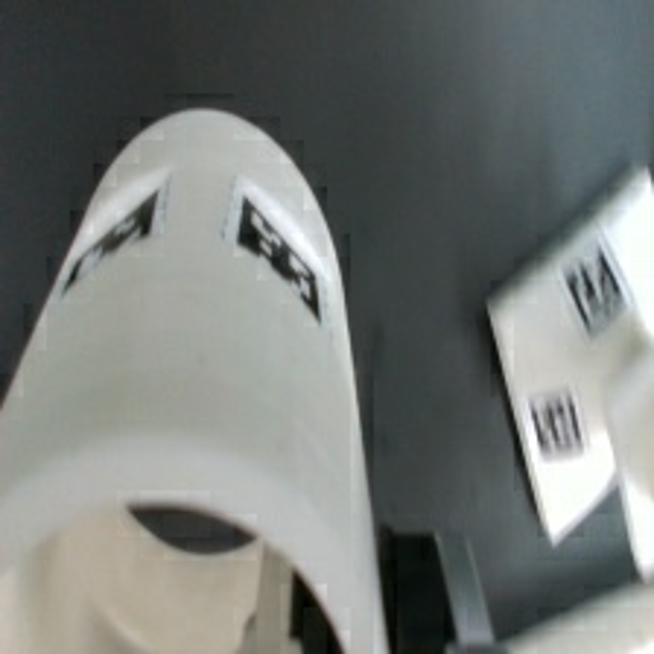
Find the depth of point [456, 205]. 215 mm
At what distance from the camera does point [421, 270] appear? 218 mm
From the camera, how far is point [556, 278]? 225 mm
